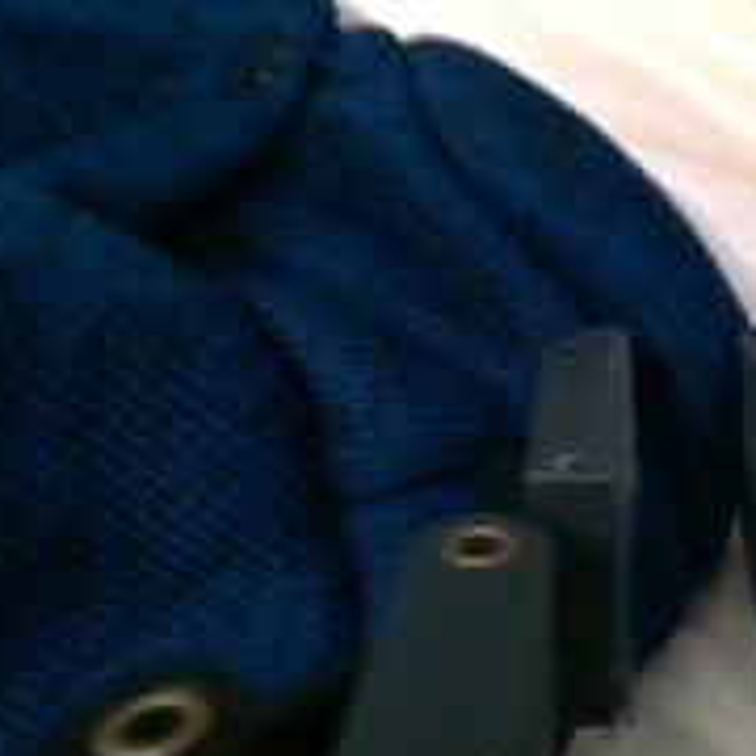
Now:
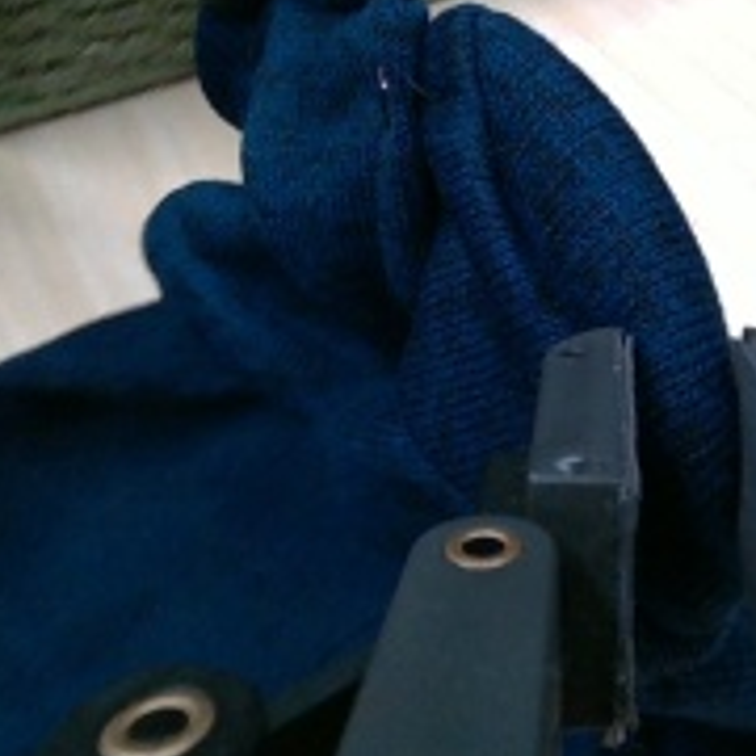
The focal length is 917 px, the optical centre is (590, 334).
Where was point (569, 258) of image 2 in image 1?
moved
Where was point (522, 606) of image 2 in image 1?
on the gripper
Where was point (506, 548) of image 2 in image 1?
on the gripper
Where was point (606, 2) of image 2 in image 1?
out of view
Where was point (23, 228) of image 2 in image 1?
out of view
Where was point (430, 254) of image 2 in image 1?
moved
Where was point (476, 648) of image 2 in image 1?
on the gripper
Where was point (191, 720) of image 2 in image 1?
on the gripper
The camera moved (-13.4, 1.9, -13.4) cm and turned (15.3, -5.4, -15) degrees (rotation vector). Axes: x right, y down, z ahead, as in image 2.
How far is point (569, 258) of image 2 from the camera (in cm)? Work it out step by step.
Match in image 1: it moved, so can't triangulate
Estimated depth ≈ 10.4 cm
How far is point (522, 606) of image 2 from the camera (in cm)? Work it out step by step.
Match in image 1: it moves with the camera, so can't triangulate
Estimated depth ≈ 6.1 cm
